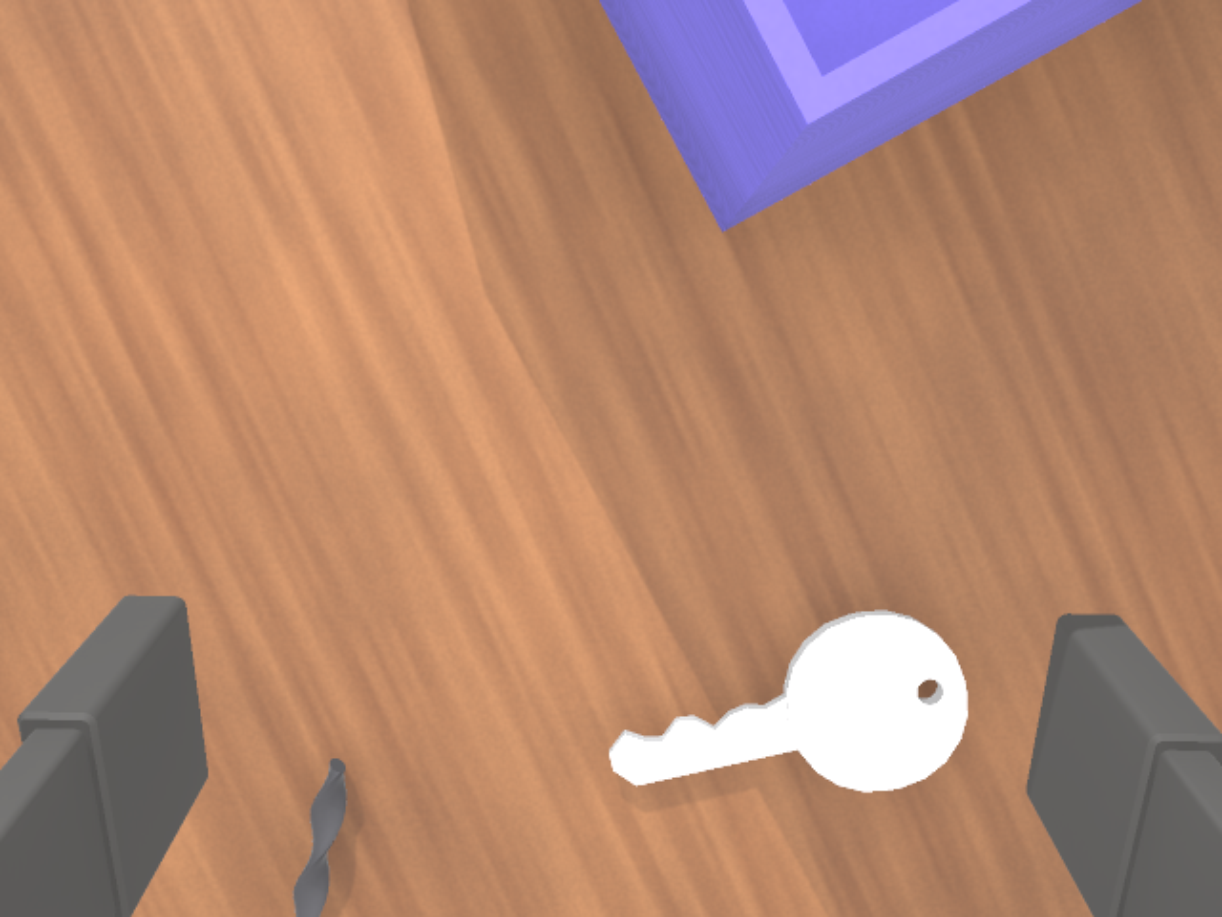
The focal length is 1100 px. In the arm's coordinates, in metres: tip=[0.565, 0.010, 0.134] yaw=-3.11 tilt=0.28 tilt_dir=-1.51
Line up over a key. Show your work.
Key: at (829, 711)
Where the gripper would land: (619, 616)
Error right in the image ≈ 0.033 m
Error up in the image ≈ -0.013 m
Image right, in the arm's axes = (cos(yaw), sin(yaw)) = (cos(-3.11), sin(-3.11)) = (-1.000, -0.032)
Image up, in the arm's axes = (-sin(yaw), cos(yaw)) = (0.032, -1.000)
Move = error right * image right + error up * image up = 0.033 * (-1.000, -0.032) + (-0.013) * (0.032, -1.000) = (-0.033, 0.012) m
New position = tip + move = (0.565, 0.010) + (-0.033, 0.012) = (0.532, 0.022) m
Distance to move = sqrt((-0.033)^2 + 0.012^2) = 0.035 m
Already lined up (within 0.02 m)? 0.035 >= 0.02, so no
